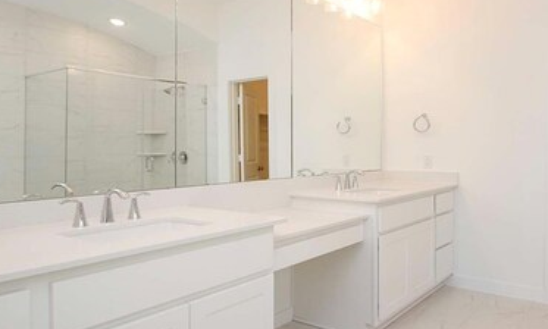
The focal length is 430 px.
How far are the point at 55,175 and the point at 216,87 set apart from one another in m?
0.91

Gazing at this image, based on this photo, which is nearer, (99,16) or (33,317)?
(33,317)

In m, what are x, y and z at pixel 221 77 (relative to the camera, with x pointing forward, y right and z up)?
(2.42, -0.27, 0.48)

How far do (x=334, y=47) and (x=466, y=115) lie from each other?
1.14 meters

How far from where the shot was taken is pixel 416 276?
9.00ft

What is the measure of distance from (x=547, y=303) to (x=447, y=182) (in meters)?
1.07

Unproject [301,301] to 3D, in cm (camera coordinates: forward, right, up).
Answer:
(273, 19, -85)

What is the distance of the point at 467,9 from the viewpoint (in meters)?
3.08

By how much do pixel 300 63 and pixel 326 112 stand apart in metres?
0.42

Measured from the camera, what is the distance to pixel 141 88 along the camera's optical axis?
6.81 feet

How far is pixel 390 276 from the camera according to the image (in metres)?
2.50

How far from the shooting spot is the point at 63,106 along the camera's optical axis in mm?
1836

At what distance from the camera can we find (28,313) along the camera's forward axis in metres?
1.18

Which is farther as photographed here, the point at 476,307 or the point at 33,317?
the point at 476,307

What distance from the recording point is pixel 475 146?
3.10 meters

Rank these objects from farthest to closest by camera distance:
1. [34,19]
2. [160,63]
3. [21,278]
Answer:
[160,63] > [34,19] > [21,278]

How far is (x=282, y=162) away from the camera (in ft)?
9.03

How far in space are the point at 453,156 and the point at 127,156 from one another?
236 centimetres

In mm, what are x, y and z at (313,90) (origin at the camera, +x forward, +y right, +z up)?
(2975, 288, 517)

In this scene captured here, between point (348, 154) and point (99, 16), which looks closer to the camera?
point (99, 16)

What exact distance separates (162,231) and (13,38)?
87 cm

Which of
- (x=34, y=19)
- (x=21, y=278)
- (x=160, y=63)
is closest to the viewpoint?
(x=21, y=278)

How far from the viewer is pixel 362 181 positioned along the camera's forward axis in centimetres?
335
